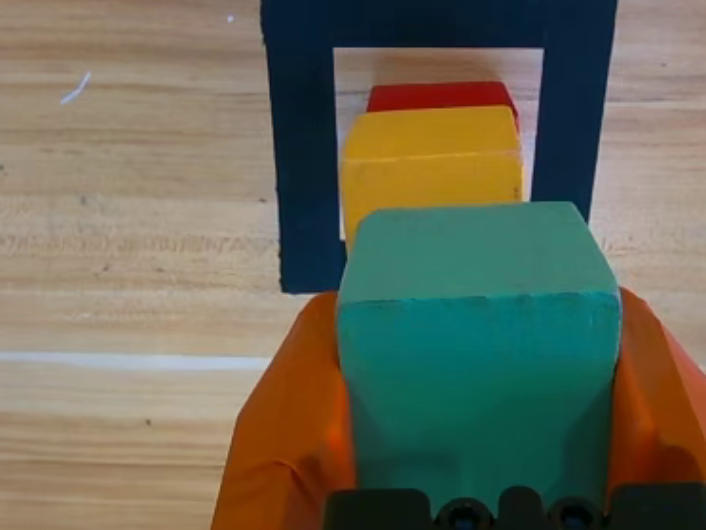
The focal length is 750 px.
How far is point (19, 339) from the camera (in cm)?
26.6
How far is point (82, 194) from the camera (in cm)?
24.1
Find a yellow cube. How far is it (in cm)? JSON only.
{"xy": [456, 154], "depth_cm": 15.5}
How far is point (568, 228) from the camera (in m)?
0.125
